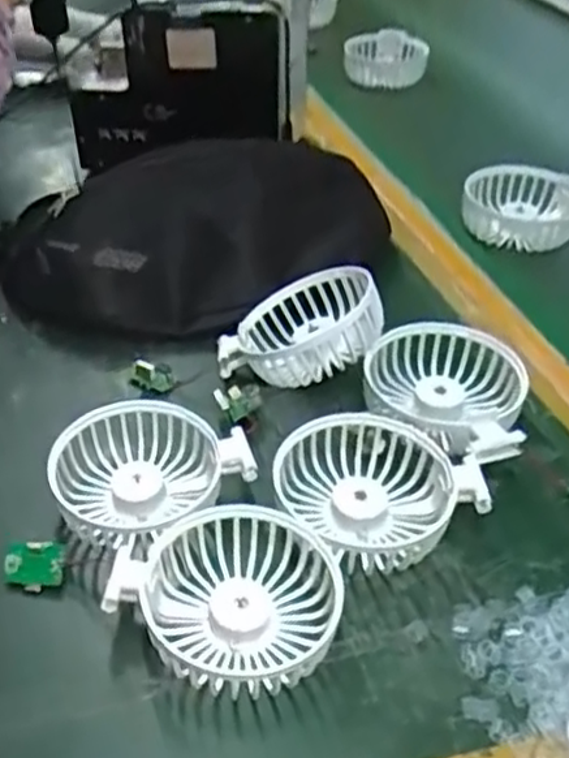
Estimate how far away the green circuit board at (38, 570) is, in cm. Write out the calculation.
Edge pixels: (3, 566), (65, 566)
Actual size ≈ 3.1 cm
Size in pixels = 65 - 3 = 62 px
Focal length ≈ 820 px
Depth = focal length * actual size / size in pixels = 820 * 3.1 / 62 = 41.0 cm
